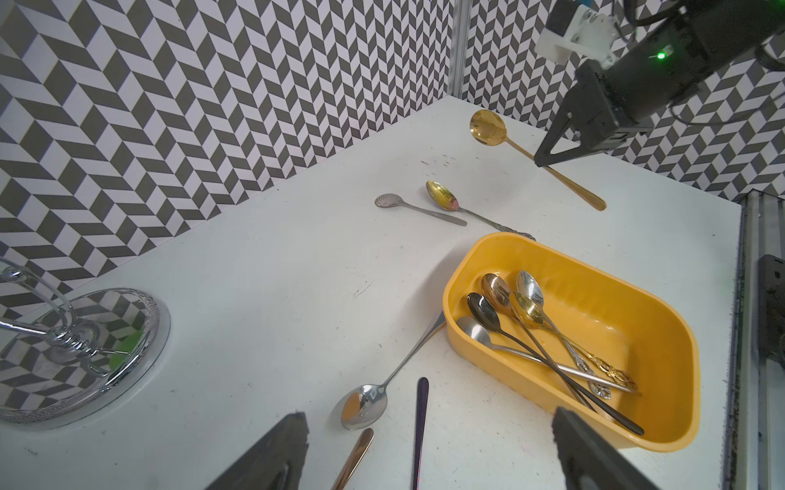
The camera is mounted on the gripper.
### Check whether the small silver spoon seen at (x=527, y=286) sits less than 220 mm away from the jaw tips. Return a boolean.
False

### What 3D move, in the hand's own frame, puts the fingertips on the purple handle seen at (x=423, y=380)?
7 mm to the right; 159 mm down; 156 mm forward

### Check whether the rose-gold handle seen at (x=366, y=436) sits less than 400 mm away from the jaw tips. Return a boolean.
True

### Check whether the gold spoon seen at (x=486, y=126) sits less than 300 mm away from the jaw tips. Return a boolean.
False

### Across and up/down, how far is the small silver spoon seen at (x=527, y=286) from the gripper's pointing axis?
142 mm to the right; 98 mm down

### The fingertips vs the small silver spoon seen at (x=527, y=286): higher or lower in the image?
Lower

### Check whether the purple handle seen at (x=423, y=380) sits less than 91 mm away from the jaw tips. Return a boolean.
False

